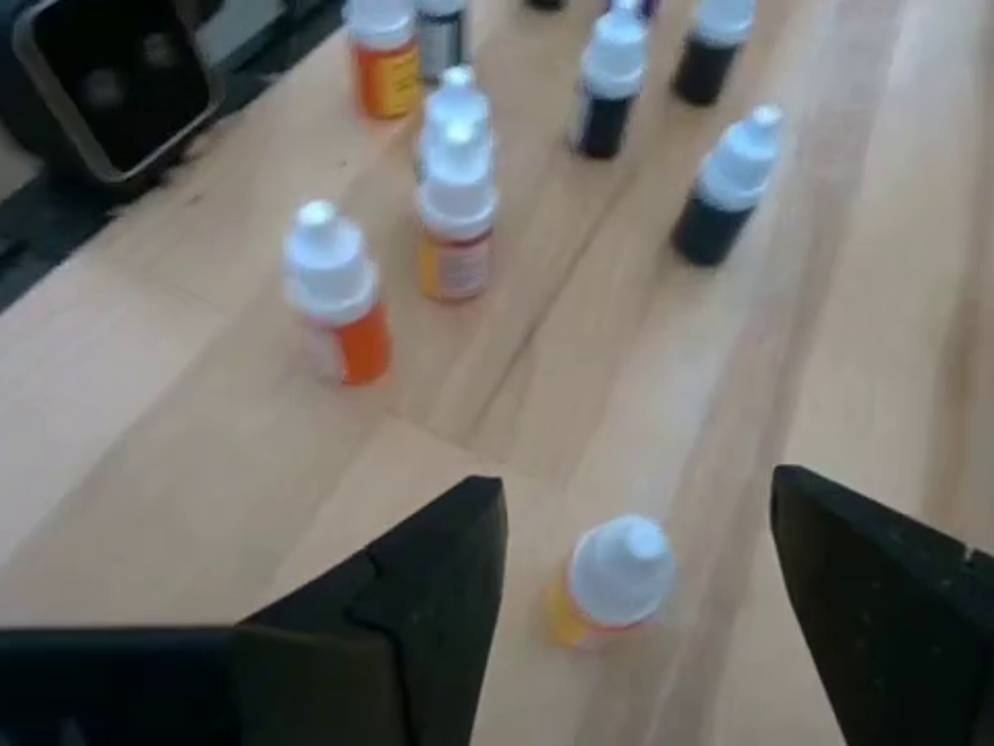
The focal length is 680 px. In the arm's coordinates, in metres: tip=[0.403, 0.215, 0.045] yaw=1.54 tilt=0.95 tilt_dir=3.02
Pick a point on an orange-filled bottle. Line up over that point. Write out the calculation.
Orange-filled bottle: pixel (382, 38)
Spot straight below the gripper: (637, 501)
Gap right in the image ≈ -0.065 m
Gap up in the image ≈ 0.136 m
Image right, in the arm's axes = (cos(yaw), sin(yaw)) = (cos(1.54), sin(1.54)) = (0.031, 1.000)
Image up, in the arm's axes = (-sin(yaw), cos(yaw)) = (-1.000, 0.031)
Move = gap right × image right + gap up × image up = -0.065 × (0.031, 1.000) + 0.136 × (-1.000, 0.031) = (-0.138, -0.061) m
Goal = tip + move = (0.403, 0.215) + (-0.138, -0.061) = (0.265, 0.154) m
Length of the move = √((-0.138)² + (-0.061)²) = 0.151 m
Lined up already (within 0.02 m)? 0.151 ≥ 0.02, so no
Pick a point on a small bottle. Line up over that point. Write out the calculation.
Small bottle: pixel (727, 187)
Spot straight below the gripper: (637, 501)
Gap right in the image ≈ 0.030 m
Gap up in the image ≈ 0.094 m
Image right, in the arm's axes = (cos(yaw), sin(yaw)) = (cos(1.54), sin(1.54)) = (0.031, 1.000)
Image up, in the arm's axes = (-sin(yaw), cos(yaw)) = (-1.000, 0.031)
Move = gap right × image right + gap up × image up = 0.030 × (0.031, 1.000) + 0.094 × (-1.000, 0.031) = (-0.093, 0.033) m
Goal = tip + move = (0.403, 0.215) + (-0.093, 0.033) = (0.310, 0.248) m
Length of the move = √((-0.093)² + 0.033²) = 0.099 m
Lined up already (within 0.02 m)? 0.099 ≥ 0.02, so no
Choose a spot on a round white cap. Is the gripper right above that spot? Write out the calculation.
Round white cap: pixel (328, 266)
Spot straight below the gripper: (637, 501)
Gap right in the image ≈ -0.059 m
Gap up in the image ≈ 0.045 m
Image right, in the arm's axes = (cos(yaw), sin(yaw)) = (cos(1.54), sin(1.54)) = (0.031, 1.000)
Image up, in the arm's axes = (-sin(yaw), cos(yaw)) = (-1.000, 0.031)
Move = gap right × image right + gap up × image up = -0.059 × (0.031, 1.000) + 0.045 × (-1.000, 0.031) = (-0.047, -0.058) m
Goal = tip + move = (0.403, 0.215) + (-0.047, -0.058) = (0.356, 0.157) m
Length of the move = √((-0.047)² + (-0.058)²) = 0.075 m
Lined up (within 0.02 m)? 0.075 ≥ 0.02, so no
